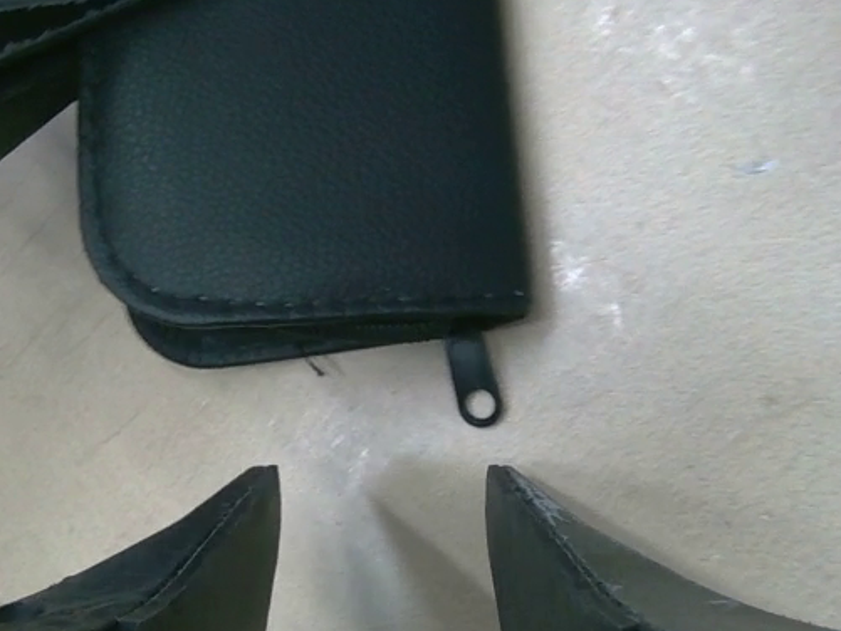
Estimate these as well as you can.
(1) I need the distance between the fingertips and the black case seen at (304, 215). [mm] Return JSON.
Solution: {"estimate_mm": 58}
